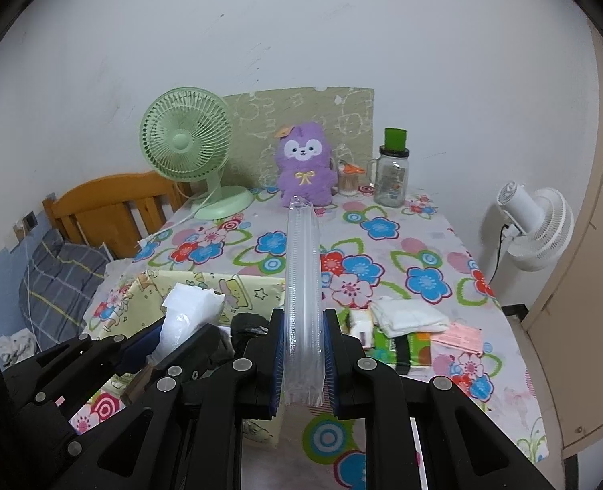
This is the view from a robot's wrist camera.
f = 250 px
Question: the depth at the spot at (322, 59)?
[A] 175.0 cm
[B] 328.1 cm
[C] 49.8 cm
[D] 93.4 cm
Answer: [C] 49.8 cm

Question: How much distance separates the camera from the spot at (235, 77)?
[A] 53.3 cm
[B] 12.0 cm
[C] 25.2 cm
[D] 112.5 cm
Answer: [A] 53.3 cm

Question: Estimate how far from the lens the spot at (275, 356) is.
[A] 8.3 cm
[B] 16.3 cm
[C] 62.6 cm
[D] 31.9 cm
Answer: [A] 8.3 cm

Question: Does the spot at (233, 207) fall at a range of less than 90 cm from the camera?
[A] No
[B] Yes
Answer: [B] Yes

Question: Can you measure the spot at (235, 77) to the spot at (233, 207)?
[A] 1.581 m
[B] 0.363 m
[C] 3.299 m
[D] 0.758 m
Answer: [B] 0.363 m

